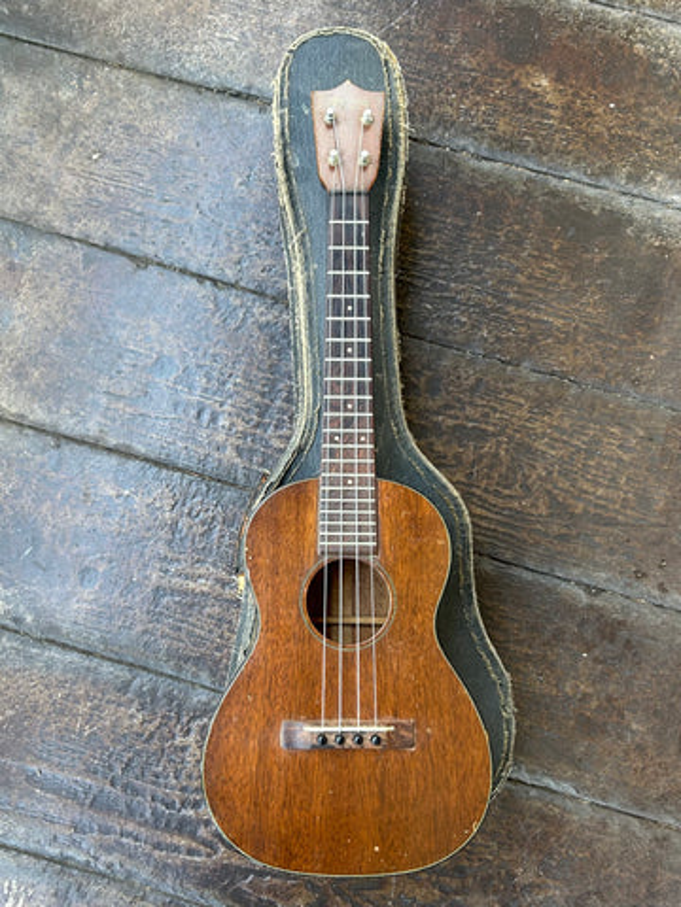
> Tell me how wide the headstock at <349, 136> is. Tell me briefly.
Roughly 5.8 centimeters.
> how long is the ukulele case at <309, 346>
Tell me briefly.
70.8 centimeters.
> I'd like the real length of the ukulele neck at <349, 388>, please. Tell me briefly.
31.4 centimeters end to end.
